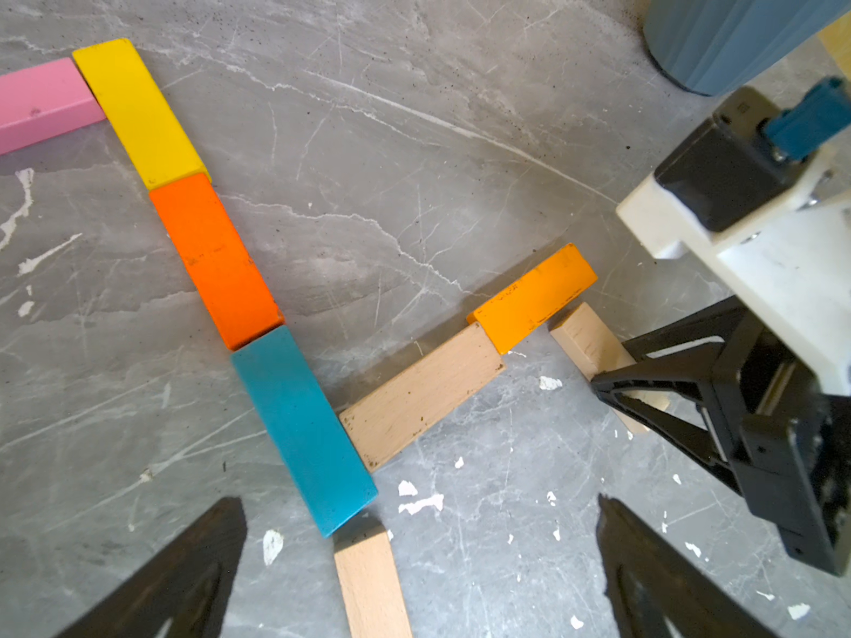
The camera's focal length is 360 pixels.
Sideways and up-down adjustment to point the claw at the orange bar located at x=243, y=309 (mm)? Just the number. Use signs: + is left and down.
(+84, -9)
Sideways and up-down adjustment to point the claw at the yellow bar located at x=164, y=156 (mm)? Just the number. Count left and down as positive.
(+132, -71)
Sideways and up-down adjustment to point the claw at the pink bar located at x=20, y=109 (mm)? Just the number. Use signs: + is left and down.
(+198, -92)
Would a 200 mm advance of the TCP along its approach vector fall short of the pink bar located at x=20, y=109?
no
How far forward of the tool tip is the orange bar located at x=243, y=309, along the tool axis (mm)? Just the number.
99
How far in the gripper's pointing direction does the yellow bar located at x=164, y=156 lie beyond the fingertips (mm)? Just the number.
144
